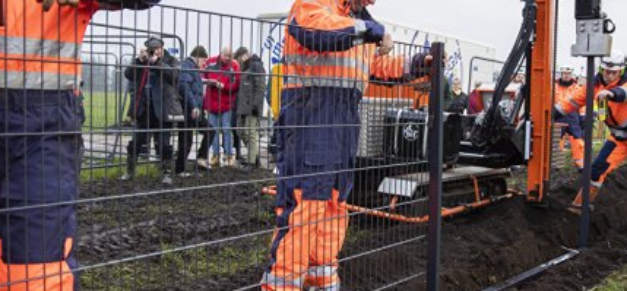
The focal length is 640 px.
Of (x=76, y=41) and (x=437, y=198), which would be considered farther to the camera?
(x=437, y=198)

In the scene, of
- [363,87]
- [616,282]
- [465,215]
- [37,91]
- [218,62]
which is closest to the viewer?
[37,91]

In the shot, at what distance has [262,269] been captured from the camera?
14.5ft

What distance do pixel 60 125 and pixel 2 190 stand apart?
0.27m

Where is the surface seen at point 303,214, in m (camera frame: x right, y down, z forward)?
(-0.05, 0.37, 3.46)

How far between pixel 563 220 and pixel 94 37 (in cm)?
594

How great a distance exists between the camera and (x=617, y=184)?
8.88m

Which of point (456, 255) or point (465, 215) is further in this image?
point (465, 215)

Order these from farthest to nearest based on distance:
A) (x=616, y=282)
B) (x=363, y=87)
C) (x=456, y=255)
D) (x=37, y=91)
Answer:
1. (x=456, y=255)
2. (x=616, y=282)
3. (x=363, y=87)
4. (x=37, y=91)

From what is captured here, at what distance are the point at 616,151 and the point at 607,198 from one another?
1.23 m

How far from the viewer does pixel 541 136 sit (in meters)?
6.83

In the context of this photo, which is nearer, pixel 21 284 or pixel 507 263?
pixel 21 284

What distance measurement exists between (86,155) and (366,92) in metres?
1.44

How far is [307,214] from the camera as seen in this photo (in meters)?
3.47

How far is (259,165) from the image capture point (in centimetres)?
298

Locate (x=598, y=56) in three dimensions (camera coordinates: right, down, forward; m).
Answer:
(2.59, -0.81, 5.61)

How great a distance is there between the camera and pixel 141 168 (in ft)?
9.23

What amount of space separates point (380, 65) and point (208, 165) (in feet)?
5.42

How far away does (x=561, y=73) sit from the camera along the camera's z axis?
11324 mm

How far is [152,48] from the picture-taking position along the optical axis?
2.51 meters

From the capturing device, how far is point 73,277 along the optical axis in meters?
2.29

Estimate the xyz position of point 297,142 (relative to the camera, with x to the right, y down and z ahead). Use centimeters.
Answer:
(-8, -1, 327)

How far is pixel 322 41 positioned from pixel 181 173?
1.11 m
